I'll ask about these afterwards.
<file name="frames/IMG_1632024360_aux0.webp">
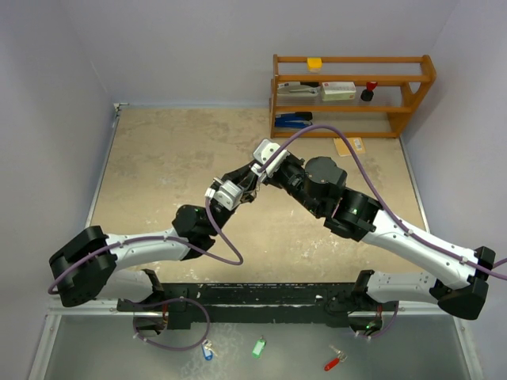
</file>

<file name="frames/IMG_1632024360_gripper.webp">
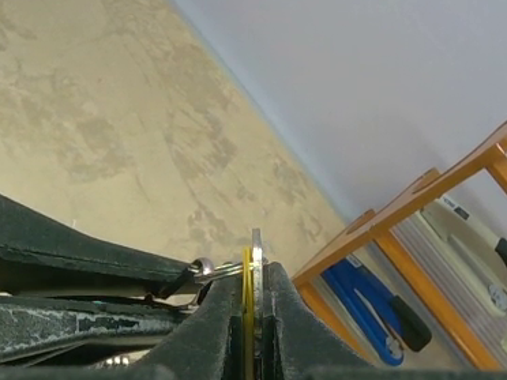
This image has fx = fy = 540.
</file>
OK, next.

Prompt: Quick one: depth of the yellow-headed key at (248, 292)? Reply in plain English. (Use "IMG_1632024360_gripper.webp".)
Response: That's 11.7 centimeters.

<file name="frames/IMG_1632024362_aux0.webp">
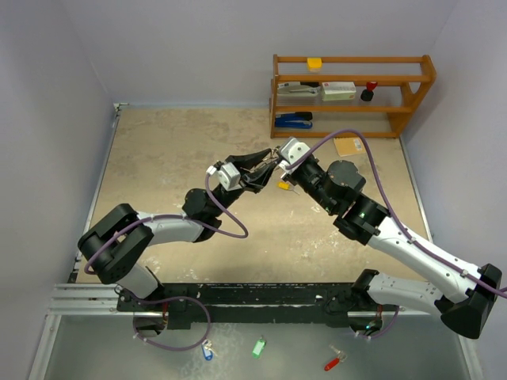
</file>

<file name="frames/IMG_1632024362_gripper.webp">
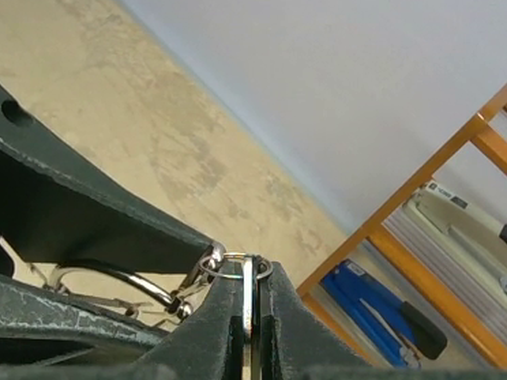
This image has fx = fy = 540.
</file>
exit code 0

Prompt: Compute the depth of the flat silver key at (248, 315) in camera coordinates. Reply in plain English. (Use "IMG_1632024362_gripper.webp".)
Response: Roughly 10.7 centimeters.

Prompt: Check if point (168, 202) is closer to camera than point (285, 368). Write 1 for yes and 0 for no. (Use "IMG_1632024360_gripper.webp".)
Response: 0

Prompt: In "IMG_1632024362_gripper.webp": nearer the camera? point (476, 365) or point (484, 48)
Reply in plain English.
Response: Point (484, 48) is the nearer one.

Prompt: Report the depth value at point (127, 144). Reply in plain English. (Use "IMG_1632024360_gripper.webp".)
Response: That's 61.3 centimeters.

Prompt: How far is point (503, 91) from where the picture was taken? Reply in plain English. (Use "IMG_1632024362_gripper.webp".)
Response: 42.3 centimeters from the camera.

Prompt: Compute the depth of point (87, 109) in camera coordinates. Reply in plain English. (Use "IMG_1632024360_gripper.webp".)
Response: 60.8 centimeters.

